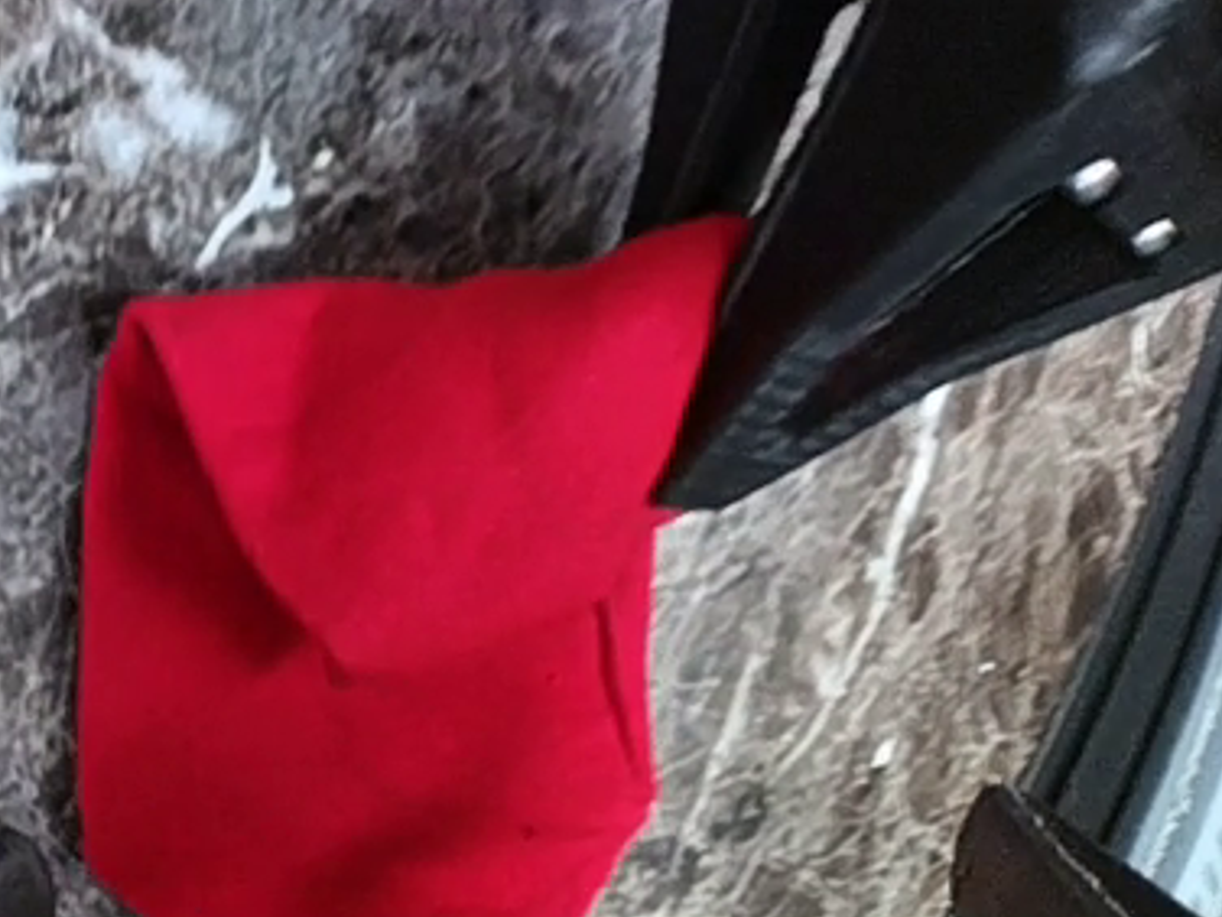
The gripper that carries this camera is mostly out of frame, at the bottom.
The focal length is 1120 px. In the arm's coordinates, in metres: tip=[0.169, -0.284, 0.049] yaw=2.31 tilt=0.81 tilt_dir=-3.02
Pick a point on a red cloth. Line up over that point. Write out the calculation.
Red cloth: pixel (365, 720)
Going straight down, the gripper lands at: (341, 798)
Gap right in the picture ≈ 0.003 m
Gap up in the picture ≈ 0.009 m
Picture right, in the arm's axes = (cos(yaw), sin(yaw)) = (cos(2.31), sin(2.31)) = (-0.674, 0.739)
Picture up, in the arm's axes = (-sin(yaw), cos(yaw)) = (-0.739, -0.674)
Move = gap right · picture right + gap up · picture up = 0.003 · (-0.674, 0.739) + 0.009 · (-0.739, -0.674) = (-0.009, -0.004) m
Goal = tip + move = (0.169, -0.284) + (-0.009, -0.004) = (0.160, -0.288) m
Distance to move = √((-0.009)² + (-0.004)²) = 0.010 m
Lined up already (within 0.02 m)? 0.010 < 0.02, so yes
